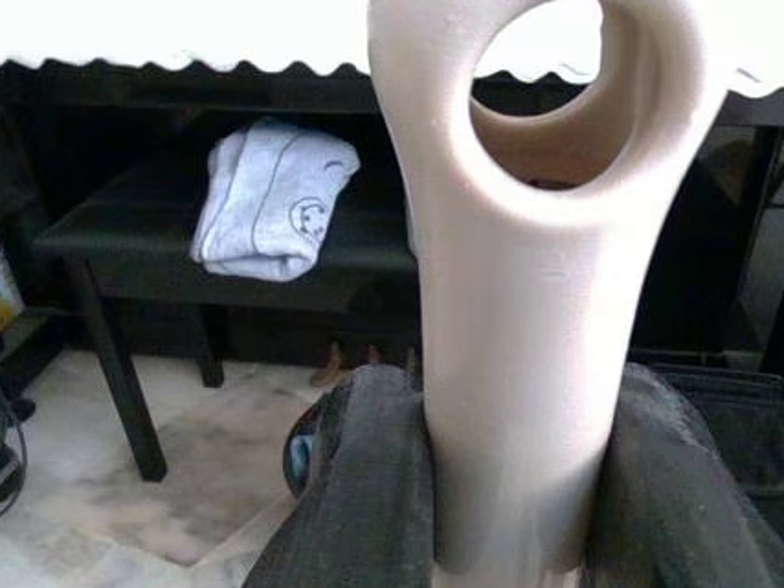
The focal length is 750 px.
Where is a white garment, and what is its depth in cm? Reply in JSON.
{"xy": [280, 175], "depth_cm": 89.4}
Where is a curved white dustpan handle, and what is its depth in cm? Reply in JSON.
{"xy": [531, 272], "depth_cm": 6.3}
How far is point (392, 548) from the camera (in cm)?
6.4
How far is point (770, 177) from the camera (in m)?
1.058
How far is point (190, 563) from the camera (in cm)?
107.1
